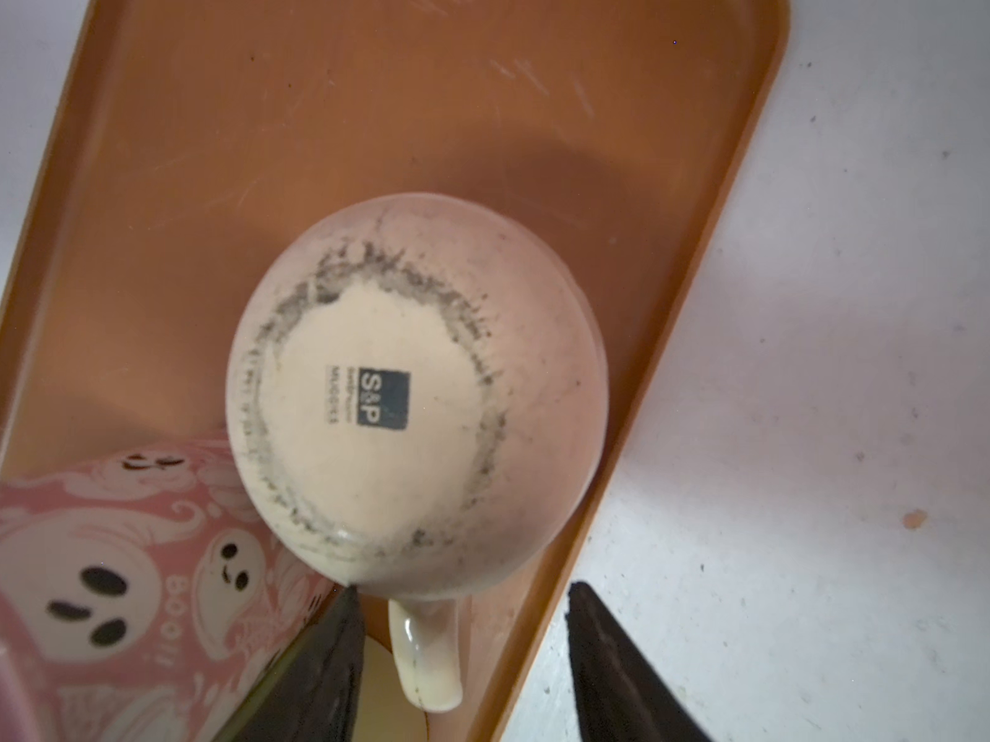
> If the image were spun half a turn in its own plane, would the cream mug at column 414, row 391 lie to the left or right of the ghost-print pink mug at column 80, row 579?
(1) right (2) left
2
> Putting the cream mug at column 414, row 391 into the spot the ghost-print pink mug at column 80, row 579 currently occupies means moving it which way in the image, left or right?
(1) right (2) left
2
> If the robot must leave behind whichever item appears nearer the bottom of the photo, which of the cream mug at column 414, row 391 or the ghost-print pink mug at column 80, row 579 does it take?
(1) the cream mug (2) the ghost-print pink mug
1
